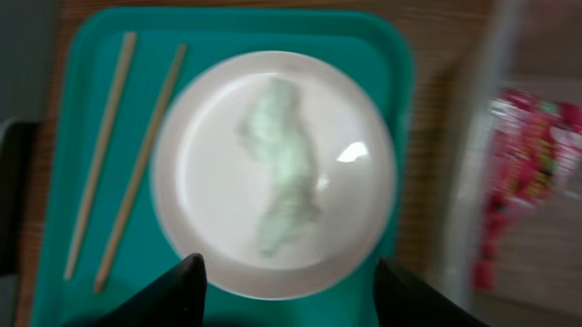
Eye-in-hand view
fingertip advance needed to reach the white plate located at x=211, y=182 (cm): 14.4
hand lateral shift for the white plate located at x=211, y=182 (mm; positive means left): 65
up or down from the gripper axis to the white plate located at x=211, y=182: down
